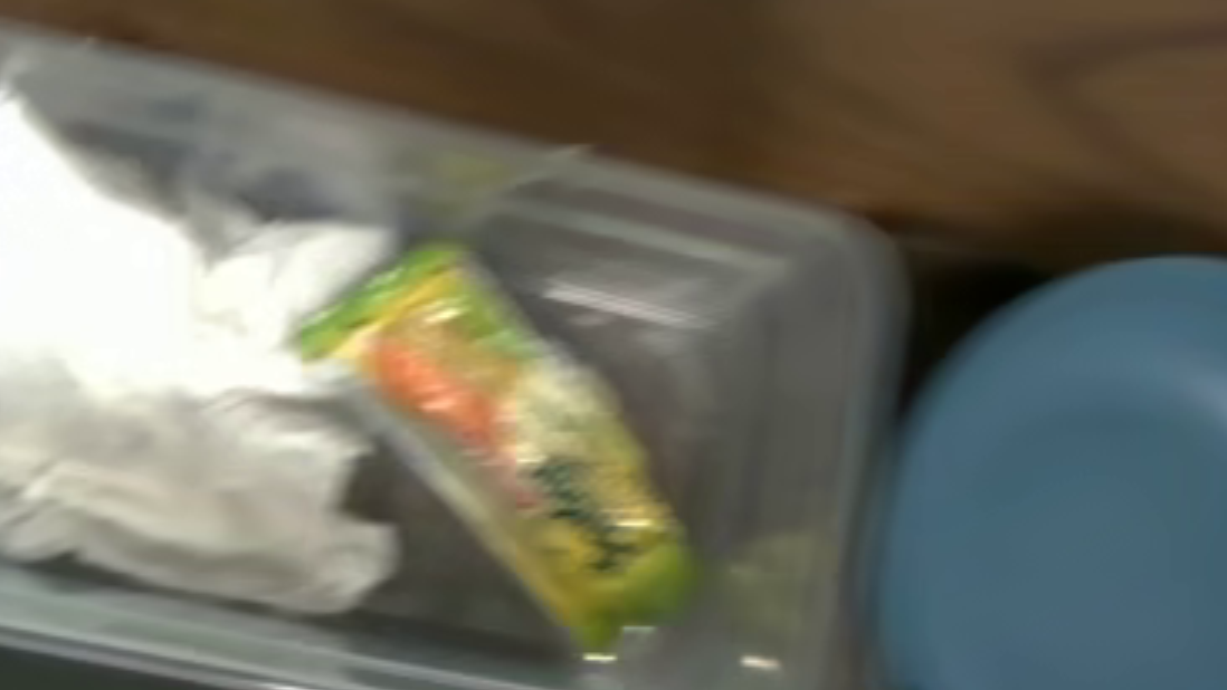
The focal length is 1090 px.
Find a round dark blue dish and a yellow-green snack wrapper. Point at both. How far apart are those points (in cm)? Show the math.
Round dark blue dish: pixel (1205, 604), depth ~ 36.2 cm
Yellow-green snack wrapper: pixel (504, 420), depth ~ 32.9 cm
Gap in the image plane ~ 24.2 cm
Depth gap = 36.2 - 32.9 = 3.3 cm
Straight-line distance = sqrt(gap in the image plane**2 + depth gap**2) = sqrt(24.2**2 + 3.3**2) = 24.4 cm
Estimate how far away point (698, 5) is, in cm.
37.2
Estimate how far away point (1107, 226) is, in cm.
37.7
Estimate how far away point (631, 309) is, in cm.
35.1
